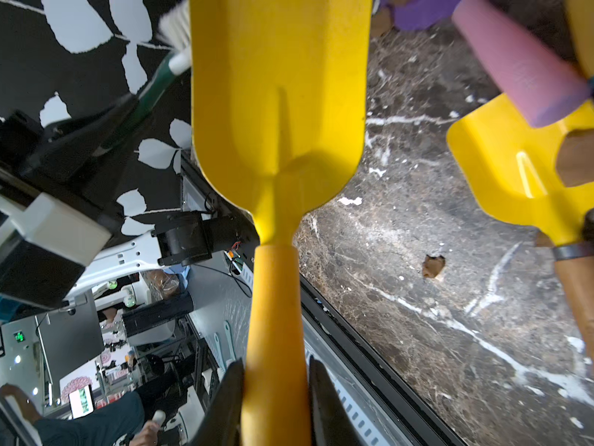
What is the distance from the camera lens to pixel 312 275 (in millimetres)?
372

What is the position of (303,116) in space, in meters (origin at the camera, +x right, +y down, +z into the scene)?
(0.002, -0.042, 0.107)

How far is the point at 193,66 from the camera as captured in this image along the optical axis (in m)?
0.095

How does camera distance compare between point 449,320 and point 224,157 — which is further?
point 449,320

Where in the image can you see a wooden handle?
[593,320]

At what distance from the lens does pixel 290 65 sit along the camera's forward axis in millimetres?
105

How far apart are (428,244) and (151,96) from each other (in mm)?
267

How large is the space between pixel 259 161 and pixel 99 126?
0.472 feet

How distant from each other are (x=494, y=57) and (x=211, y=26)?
0.186 metres

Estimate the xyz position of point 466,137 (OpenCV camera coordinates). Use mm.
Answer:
(129, -61, 209)

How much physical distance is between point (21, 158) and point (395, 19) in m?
0.311

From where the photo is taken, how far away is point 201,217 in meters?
0.447

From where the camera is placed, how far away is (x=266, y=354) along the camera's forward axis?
78mm

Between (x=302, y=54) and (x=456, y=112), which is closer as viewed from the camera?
(x=302, y=54)

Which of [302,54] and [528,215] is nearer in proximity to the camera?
[302,54]

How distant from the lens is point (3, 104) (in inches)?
15.92

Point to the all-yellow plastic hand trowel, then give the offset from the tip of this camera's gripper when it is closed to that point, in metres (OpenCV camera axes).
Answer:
[277, 115], offset (0.001, -0.094, 0.011)

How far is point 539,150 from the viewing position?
18.8 cm

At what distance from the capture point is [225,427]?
6.0 cm
